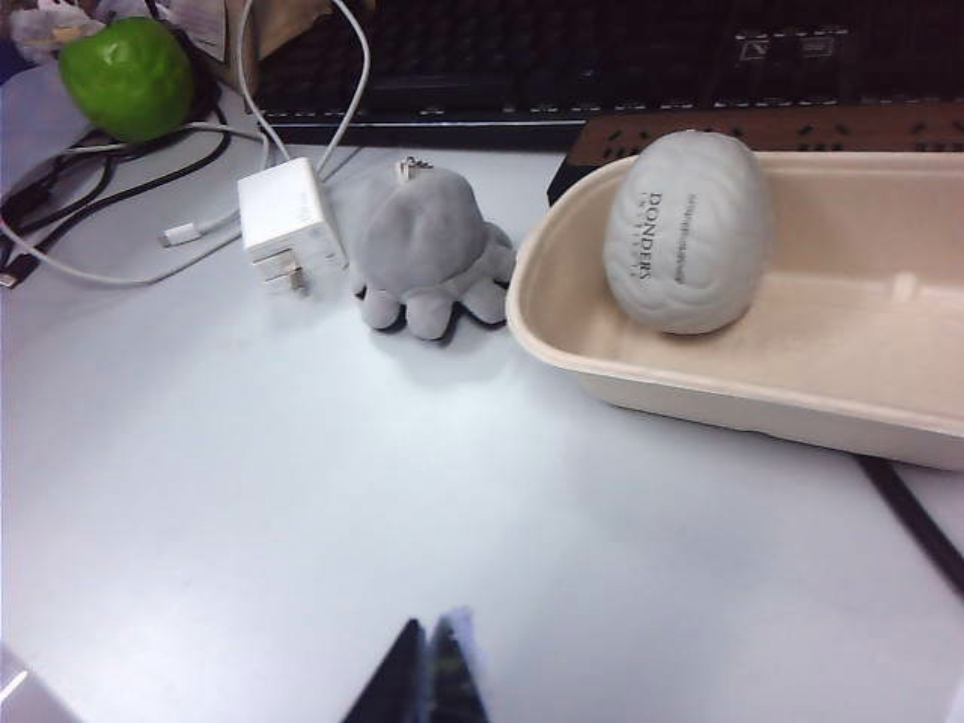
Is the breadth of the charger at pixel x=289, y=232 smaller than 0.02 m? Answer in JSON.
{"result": false}

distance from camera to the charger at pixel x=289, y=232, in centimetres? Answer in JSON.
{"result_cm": 33.9}

